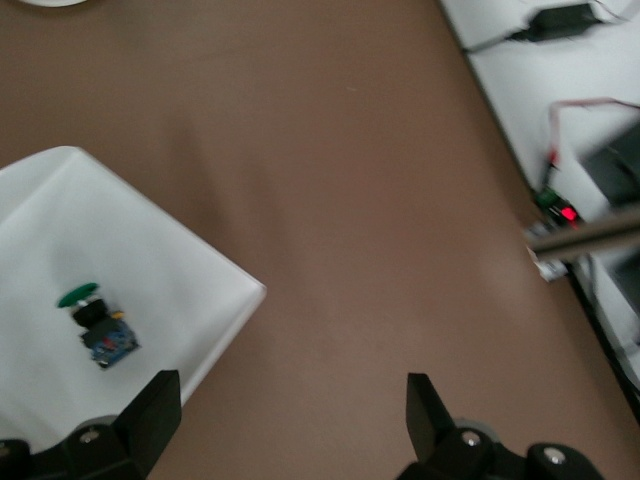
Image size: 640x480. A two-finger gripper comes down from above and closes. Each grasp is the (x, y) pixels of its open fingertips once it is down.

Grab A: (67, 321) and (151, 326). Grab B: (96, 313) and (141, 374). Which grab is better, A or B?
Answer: A

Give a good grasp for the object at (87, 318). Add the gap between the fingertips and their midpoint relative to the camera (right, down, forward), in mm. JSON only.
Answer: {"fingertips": [[77, 342], [136, 303]], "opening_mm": 64, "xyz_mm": [-211, 80, 378]}

